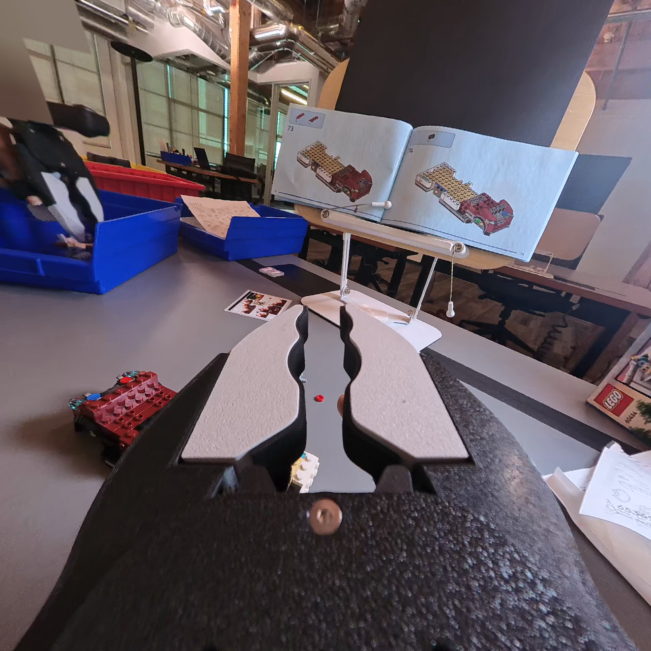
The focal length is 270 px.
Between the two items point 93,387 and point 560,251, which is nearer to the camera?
point 93,387

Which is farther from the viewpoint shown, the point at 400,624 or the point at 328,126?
the point at 328,126

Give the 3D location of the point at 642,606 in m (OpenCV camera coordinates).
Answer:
(0.200, 0.178, 0.173)

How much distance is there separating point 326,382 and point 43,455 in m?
0.231

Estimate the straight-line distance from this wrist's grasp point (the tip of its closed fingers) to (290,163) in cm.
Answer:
36.3

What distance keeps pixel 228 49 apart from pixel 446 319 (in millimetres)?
5284

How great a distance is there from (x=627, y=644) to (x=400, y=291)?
10.881ft

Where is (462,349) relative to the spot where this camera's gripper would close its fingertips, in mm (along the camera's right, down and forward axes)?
(228, 48, 309)

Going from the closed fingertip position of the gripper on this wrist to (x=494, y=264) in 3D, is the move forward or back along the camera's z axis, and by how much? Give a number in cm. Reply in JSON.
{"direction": "forward", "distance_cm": 20.0}

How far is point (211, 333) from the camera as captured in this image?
1.163ft

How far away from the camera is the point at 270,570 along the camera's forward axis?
0.142 feet

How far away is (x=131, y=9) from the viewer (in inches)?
169.77

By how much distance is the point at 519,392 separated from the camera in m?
0.369

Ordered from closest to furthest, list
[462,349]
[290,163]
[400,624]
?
[400,624] → [290,163] → [462,349]

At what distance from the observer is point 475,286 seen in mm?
4120

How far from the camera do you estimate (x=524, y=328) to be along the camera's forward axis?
2.845 m

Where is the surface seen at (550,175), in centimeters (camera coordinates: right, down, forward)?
(25.7, -17.1, 31.2)

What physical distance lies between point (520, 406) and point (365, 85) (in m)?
0.480

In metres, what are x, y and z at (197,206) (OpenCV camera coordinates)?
(-0.323, -0.299, 0.689)

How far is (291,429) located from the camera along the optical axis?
0.229 ft

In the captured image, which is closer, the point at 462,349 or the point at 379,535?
the point at 379,535

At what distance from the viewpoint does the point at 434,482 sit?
58 mm

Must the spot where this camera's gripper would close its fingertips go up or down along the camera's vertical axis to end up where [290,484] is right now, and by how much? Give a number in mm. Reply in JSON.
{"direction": "down", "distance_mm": 115}

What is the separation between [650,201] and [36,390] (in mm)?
5186

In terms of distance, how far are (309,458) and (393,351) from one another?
5.46 inches

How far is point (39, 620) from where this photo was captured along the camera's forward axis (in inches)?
1.64

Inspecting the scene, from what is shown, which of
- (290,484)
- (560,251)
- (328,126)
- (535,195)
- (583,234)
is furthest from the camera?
(560,251)
